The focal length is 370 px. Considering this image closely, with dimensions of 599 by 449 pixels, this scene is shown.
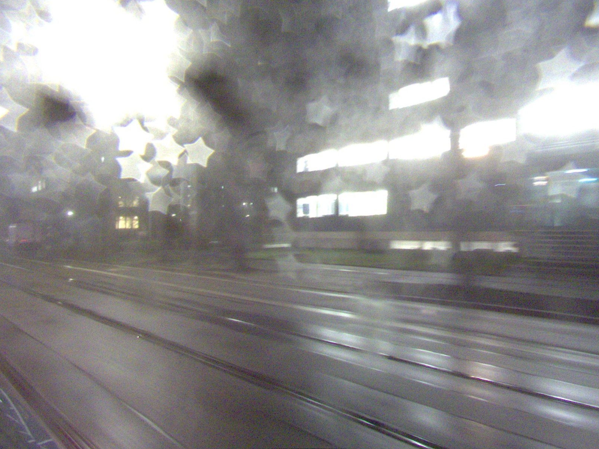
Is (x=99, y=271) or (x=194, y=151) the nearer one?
(x=99, y=271)

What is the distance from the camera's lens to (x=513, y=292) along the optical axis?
25.3 ft

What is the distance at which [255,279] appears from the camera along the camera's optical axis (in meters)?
12.1

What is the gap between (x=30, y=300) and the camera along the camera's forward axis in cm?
822

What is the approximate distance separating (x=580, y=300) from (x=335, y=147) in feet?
67.8

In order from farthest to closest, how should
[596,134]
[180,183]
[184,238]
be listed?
[180,183] → [184,238] → [596,134]

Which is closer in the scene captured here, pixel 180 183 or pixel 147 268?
pixel 147 268

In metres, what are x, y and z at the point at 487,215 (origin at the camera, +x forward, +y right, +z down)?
(19.51, 9.94, -0.48)

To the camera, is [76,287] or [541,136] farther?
[541,136]

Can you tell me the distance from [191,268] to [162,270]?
1.03m

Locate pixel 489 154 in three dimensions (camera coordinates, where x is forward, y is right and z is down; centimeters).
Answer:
(1931, 998, -356)

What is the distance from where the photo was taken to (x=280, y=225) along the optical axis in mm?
36258

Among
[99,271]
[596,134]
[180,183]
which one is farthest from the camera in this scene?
[180,183]

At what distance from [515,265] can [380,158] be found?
12723 millimetres

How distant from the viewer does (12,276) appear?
1292 cm

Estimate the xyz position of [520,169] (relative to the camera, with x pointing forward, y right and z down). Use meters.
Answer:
(16.78, 10.10, -2.42)

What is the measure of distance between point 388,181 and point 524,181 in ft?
21.8

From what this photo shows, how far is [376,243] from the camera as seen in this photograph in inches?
946

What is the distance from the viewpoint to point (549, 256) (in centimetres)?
1534

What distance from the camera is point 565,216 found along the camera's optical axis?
1580 cm

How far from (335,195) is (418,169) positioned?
637 centimetres

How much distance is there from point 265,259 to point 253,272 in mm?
4426

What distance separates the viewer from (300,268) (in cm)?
1397
